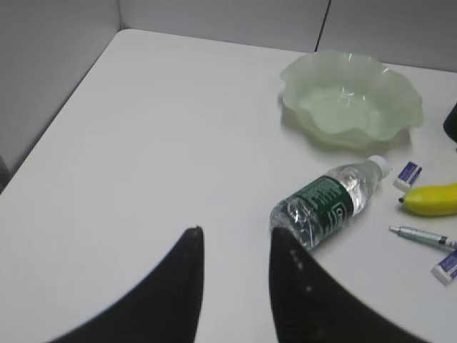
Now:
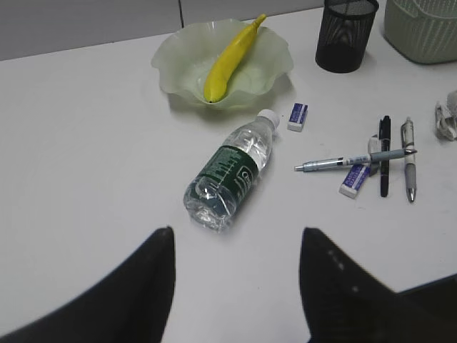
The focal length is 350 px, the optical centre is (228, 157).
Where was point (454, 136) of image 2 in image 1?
out of view
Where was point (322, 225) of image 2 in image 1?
[401, 297]
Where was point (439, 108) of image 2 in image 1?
out of view
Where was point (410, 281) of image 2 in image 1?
out of view
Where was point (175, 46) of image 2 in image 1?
[306, 66]
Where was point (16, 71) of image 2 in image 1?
[159, 44]
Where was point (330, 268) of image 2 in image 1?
on the gripper
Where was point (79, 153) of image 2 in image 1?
[187, 133]
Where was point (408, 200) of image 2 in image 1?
out of view
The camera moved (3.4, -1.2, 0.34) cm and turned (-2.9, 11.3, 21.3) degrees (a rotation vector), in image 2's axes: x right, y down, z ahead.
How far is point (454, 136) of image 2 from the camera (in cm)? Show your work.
In image 1: out of view, so can't triangulate
Estimated depth ~ 48.4 cm
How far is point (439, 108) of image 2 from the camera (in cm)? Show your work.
In image 1: out of view, so can't triangulate
Estimated depth ~ 52.4 cm
